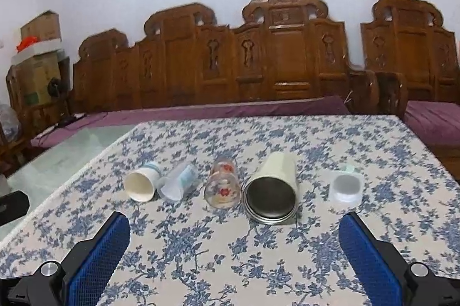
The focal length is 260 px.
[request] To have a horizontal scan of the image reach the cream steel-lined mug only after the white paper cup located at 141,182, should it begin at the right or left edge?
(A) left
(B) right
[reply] A
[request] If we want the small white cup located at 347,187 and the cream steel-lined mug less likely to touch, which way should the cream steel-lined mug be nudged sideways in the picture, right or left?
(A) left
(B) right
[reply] A
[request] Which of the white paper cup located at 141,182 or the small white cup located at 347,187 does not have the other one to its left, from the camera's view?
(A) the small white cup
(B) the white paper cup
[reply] B
